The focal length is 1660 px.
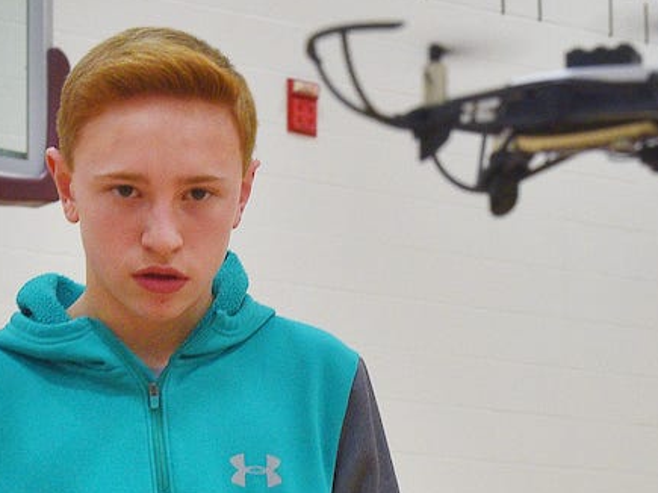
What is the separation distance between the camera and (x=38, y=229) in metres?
5.74

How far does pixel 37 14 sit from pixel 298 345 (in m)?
3.48

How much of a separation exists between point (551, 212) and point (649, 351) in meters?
0.77

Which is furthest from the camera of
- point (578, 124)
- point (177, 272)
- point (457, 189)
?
point (457, 189)

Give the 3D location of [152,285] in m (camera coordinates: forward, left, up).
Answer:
(1.64, 0.17, -0.04)

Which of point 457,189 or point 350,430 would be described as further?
point 457,189

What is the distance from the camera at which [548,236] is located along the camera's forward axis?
6922 mm

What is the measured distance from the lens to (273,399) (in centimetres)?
174

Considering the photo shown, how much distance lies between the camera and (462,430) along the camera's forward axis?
21.5ft

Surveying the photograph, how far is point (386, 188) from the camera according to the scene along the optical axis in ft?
21.5

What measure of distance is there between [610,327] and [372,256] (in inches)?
47.8

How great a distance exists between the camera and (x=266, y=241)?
6.19m

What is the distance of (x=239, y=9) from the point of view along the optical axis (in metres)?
6.31

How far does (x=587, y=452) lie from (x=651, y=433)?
36 centimetres

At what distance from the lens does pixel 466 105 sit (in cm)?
584

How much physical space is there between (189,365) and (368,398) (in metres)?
0.21

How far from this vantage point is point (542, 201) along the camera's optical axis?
693 centimetres

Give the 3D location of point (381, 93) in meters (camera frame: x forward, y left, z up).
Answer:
(6.60, -0.21, 0.61)

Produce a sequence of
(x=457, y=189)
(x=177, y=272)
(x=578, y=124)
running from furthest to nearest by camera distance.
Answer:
(x=457, y=189)
(x=578, y=124)
(x=177, y=272)

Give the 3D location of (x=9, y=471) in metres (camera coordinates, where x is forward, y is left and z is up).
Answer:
(1.63, 0.31, -0.22)

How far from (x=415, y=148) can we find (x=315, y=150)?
1.50 ft

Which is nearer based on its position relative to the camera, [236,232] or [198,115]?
[198,115]

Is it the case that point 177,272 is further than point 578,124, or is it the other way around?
point 578,124
